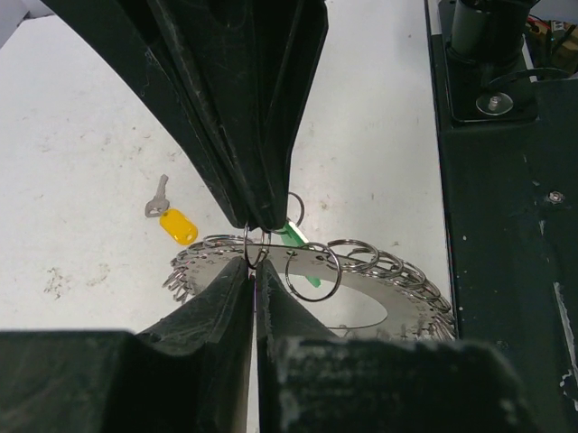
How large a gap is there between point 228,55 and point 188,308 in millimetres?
61

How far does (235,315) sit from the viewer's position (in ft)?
0.318

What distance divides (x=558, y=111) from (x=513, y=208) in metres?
0.115

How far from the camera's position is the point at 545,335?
262mm

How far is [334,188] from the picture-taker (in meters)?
0.359

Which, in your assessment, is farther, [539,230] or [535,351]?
[539,230]

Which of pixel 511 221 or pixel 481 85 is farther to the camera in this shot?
pixel 481 85

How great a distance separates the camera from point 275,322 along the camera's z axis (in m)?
0.085

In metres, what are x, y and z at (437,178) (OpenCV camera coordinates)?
(0.128, -0.033, 0.345)

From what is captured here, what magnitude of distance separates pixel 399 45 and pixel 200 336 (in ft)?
1.499

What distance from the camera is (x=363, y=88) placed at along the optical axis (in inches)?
16.67

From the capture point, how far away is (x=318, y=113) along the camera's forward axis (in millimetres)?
416

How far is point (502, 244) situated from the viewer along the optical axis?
301mm

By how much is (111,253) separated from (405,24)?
41.8cm

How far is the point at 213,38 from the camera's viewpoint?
90 mm

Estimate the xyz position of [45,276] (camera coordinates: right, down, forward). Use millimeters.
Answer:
(-240, 59, 368)

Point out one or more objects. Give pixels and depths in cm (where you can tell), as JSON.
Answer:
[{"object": "keyring", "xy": [387, 287]}, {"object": "yellow-headed key", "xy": [172, 220], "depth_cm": 37.2}, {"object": "green-headed key", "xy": [295, 235]}]

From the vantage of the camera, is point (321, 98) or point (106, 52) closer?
point (106, 52)
